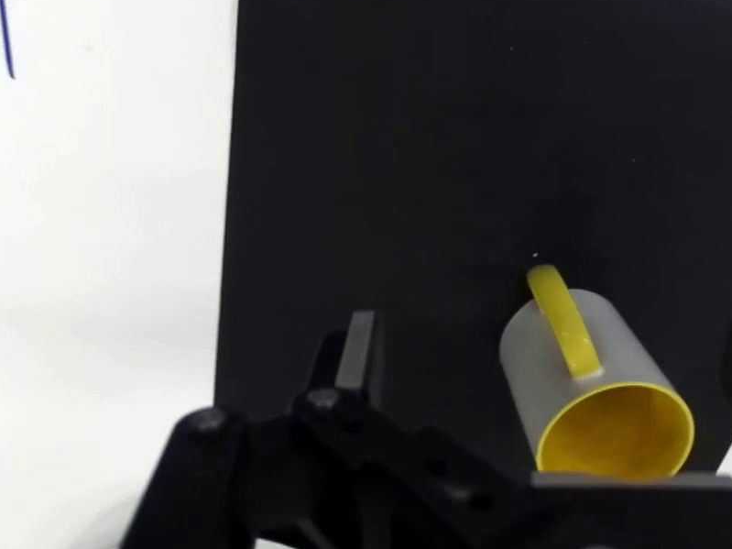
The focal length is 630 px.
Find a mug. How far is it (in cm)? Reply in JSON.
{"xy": [574, 353], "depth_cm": 30.4}
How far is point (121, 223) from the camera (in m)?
0.343
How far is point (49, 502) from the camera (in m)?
0.426
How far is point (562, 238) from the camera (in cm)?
37.1
